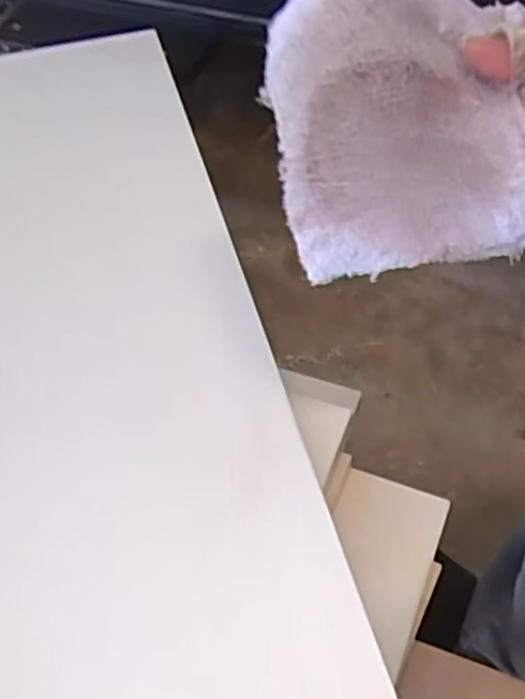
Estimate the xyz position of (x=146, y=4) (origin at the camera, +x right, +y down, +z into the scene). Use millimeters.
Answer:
(-150, -446, 943)

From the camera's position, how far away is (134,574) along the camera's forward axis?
43.6 cm

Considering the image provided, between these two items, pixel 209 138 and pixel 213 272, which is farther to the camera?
pixel 209 138

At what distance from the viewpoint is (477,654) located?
0.442 metres

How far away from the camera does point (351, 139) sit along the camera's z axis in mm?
379

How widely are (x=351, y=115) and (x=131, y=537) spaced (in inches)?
11.77

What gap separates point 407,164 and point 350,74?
0.056m

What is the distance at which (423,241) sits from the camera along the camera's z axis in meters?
0.377

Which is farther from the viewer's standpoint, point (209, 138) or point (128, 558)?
point (209, 138)

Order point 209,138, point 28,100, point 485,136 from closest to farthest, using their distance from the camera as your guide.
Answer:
point 485,136, point 28,100, point 209,138

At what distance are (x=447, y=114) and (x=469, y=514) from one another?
40.4cm

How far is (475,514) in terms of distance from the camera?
2.091ft

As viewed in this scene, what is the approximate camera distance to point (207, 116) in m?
0.970

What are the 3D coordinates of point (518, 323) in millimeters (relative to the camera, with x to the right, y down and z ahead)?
(300, -29, 786)

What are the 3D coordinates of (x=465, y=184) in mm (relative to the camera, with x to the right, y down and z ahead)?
(110, -88, 372)

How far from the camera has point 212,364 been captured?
1.631 ft

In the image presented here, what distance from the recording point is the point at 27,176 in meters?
0.636

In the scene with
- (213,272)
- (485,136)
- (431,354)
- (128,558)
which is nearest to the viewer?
(485,136)

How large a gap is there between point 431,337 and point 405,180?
420 millimetres

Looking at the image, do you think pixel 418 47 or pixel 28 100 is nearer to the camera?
pixel 418 47

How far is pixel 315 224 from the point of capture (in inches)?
15.23

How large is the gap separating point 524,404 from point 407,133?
0.428 meters

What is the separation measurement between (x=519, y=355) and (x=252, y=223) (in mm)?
367
